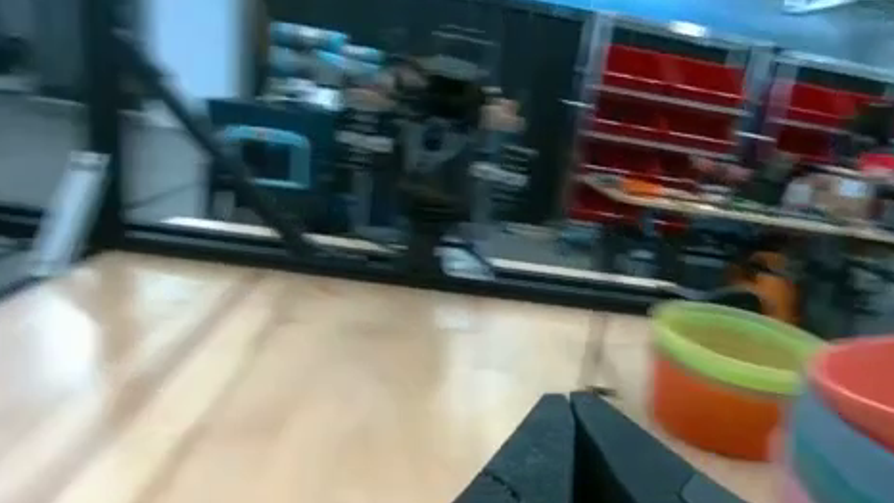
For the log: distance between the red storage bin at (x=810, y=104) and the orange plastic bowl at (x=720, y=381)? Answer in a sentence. The estimated distance from the orange plastic bowl at (x=720, y=381) to the red storage bin at (x=810, y=104) is 487.3 centimeters.
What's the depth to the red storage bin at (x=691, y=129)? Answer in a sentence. The estimated depth of the red storage bin at (x=691, y=129) from the camera is 447.7 centimeters.
